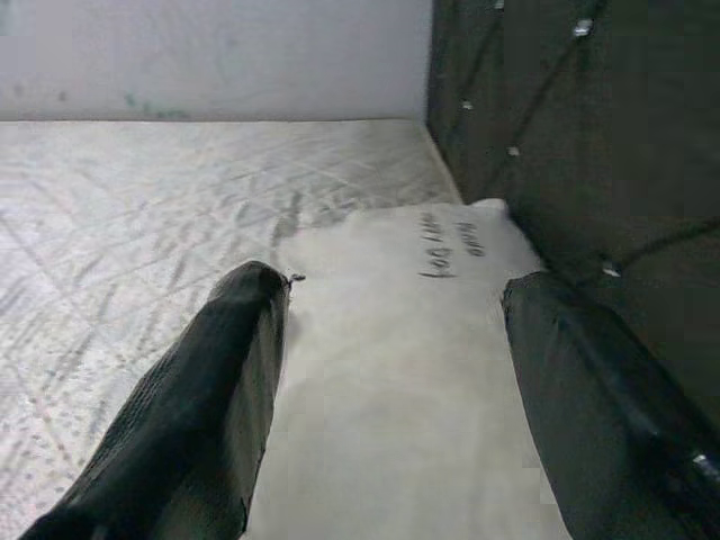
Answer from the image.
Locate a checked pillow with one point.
I don't see the checked pillow anywhere in the frame.
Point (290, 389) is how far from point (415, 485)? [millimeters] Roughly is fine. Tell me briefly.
About 142 millimetres apart.
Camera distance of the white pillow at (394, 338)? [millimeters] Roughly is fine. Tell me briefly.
About 373 millimetres.
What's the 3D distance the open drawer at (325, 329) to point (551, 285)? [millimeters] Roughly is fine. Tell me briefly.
I can't tell, because I don't see any open drawer.
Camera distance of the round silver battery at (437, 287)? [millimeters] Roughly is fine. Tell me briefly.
I can't find the round silver battery in this picture.
